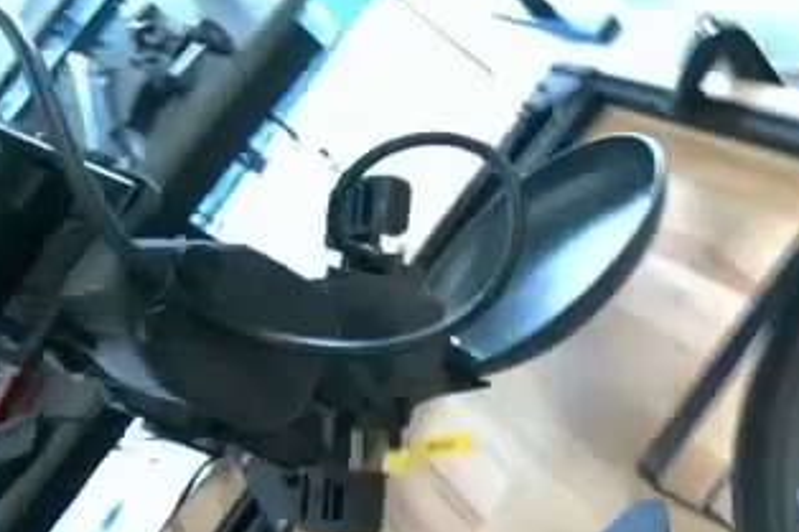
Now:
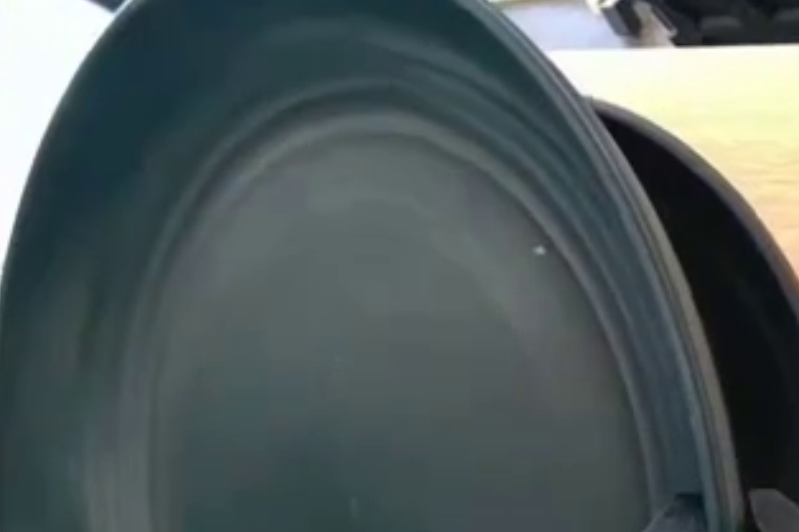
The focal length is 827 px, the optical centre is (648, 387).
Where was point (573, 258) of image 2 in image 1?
out of view
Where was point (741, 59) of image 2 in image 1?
out of view
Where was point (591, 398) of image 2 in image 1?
out of view
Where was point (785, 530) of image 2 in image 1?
on the gripper
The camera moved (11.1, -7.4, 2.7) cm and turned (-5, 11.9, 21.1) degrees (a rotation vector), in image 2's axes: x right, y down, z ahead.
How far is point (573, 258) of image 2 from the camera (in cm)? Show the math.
Match in image 1: out of view, so can't triangulate
Depth by eye ≈ 13.1 cm
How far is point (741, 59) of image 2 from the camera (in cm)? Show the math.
Match in image 1: out of view, so can't triangulate
Depth by eye ≈ 18.5 cm
